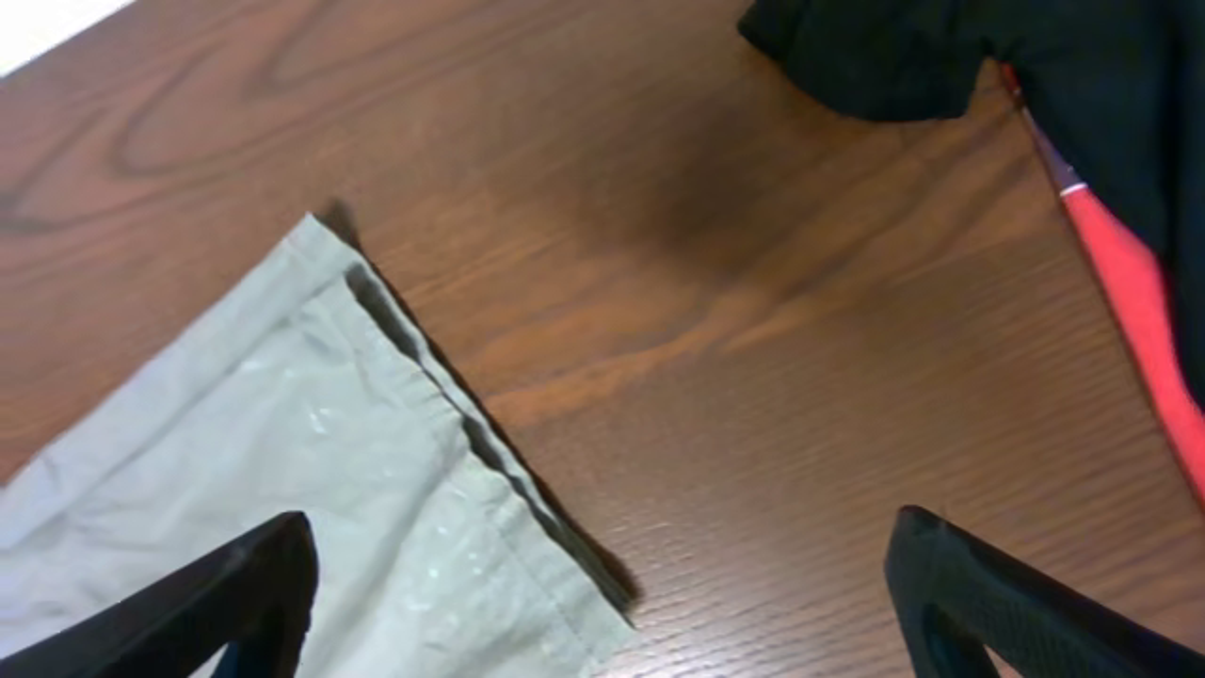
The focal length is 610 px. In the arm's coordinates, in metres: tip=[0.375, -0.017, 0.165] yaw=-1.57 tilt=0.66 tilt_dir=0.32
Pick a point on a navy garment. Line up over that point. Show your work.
Navy garment: pixel (885, 57)
Spot straight below the gripper: (695, 494)
Offset right in the image ≈ 0.085 m
Offset up in the image ≈ 0.178 m
Image right, in the arm's axes = (cos(yaw), sin(yaw)) = (cos(-1.57), sin(-1.57)) = (0.001, -1.000)
Image up, in the arm's axes = (-sin(yaw), cos(yaw)) = (1.000, 0.001)
Move = offset right · image right + offset up · image up = 0.085 · (0.001, -1.000) + 0.178 · (1.000, 0.001) = (0.178, -0.085) m
Target = tip + move = (0.375, -0.017) + (0.178, -0.085) = (0.553, -0.102) m
Distance to move = √(0.178² + (-0.085)²) = 0.197 m
Lined up before moving (within 0.02 m)? 0.197 ≥ 0.02, so no
